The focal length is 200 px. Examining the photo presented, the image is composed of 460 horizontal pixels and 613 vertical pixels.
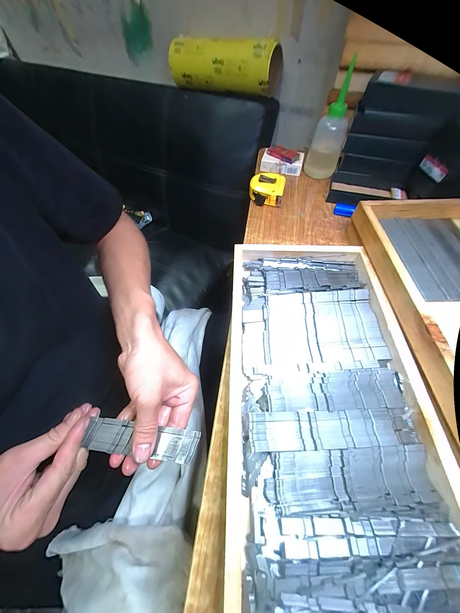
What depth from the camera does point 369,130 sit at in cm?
35.8

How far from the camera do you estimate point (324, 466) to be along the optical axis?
185 mm

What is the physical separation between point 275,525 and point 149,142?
1097 mm

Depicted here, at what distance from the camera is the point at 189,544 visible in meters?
0.271

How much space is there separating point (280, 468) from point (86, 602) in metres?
0.343

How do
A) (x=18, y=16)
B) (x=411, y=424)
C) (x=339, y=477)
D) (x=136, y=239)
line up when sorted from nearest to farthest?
(x=339, y=477), (x=411, y=424), (x=136, y=239), (x=18, y=16)

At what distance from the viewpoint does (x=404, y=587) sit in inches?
5.79

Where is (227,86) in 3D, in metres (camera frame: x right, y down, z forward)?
(-0.006, -0.659, 0.614)

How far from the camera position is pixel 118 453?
21.7 centimetres

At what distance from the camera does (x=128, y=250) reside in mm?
300

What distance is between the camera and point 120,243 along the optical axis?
0.298 m

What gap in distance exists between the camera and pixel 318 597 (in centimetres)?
14.5

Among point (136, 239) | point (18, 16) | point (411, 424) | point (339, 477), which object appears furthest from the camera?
point (18, 16)

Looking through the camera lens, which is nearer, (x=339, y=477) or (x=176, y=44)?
(x=339, y=477)

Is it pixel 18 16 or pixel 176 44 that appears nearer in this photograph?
pixel 176 44

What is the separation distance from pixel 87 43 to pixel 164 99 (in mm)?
489

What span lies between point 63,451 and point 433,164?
635 millimetres

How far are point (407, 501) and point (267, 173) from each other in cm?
49.9

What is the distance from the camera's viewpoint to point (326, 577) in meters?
0.150

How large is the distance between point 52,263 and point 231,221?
72.2 cm

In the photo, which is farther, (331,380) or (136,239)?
(136,239)

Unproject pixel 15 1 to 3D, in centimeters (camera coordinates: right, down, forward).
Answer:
(-87.1, -123.6, 83.1)

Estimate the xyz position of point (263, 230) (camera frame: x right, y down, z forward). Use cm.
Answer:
(6.1, -13.5, 36.7)
